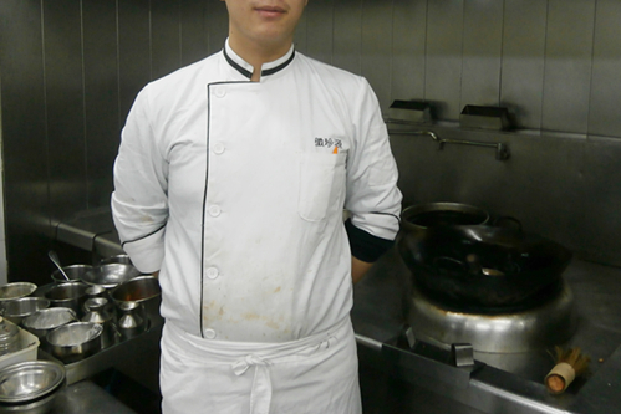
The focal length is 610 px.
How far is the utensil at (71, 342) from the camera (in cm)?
131.4
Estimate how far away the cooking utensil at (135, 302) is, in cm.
162.7
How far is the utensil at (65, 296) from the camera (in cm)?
163.4
